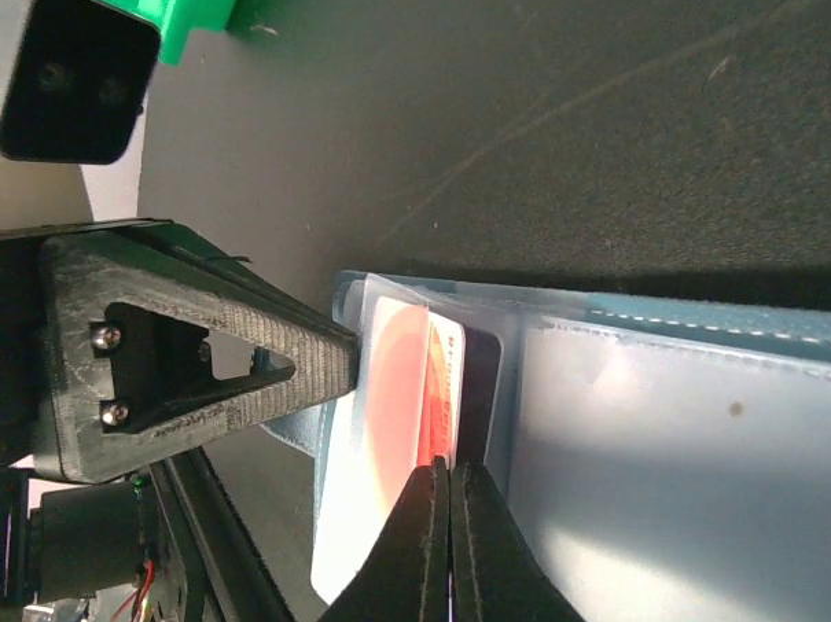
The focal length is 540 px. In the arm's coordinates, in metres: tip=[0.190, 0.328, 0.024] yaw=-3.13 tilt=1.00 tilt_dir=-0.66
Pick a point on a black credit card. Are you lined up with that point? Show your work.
Black credit card: at (481, 346)
Spot straight below the gripper: (518, 479)
Error right in the image ≈ -0.003 m
Error up in the image ≈ 0.027 m
Image right, in the arm's axes = (cos(yaw), sin(yaw)) = (cos(-3.13), sin(-3.13)) = (-1.000, -0.012)
Image up, in the arm's axes = (-sin(yaw), cos(yaw)) = (0.012, -1.000)
Move = error right × image right + error up × image up = -0.003 × (-1.000, -0.012) + 0.027 × (0.012, -1.000) = (0.003, -0.027) m
Goal = tip + move = (0.190, 0.328) + (0.003, -0.027) = (0.193, 0.301) m
Length of the move = √(0.003² + (-0.027)²) = 0.027 m
Lined up (within 0.02 m)? 0.027 ≥ 0.02, so no
